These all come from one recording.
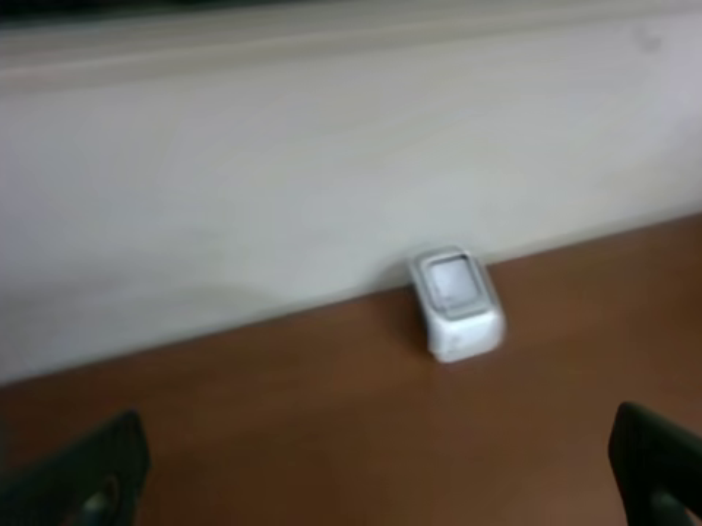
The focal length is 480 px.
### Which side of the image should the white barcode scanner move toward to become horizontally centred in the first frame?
left

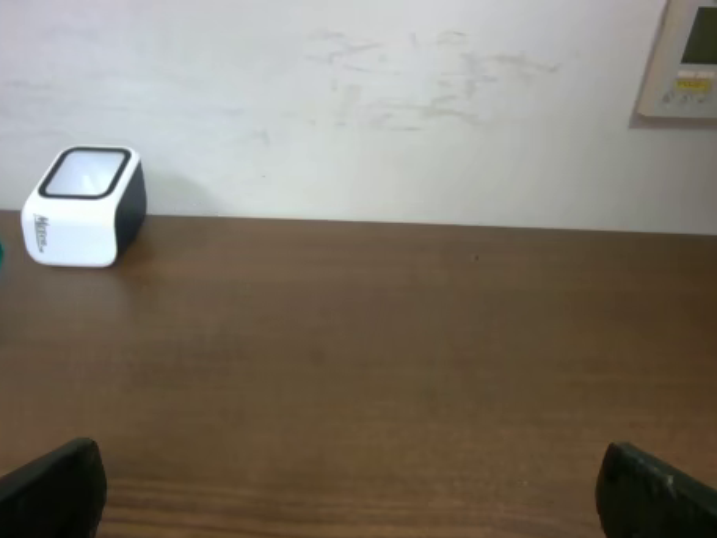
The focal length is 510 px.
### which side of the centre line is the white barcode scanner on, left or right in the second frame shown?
left

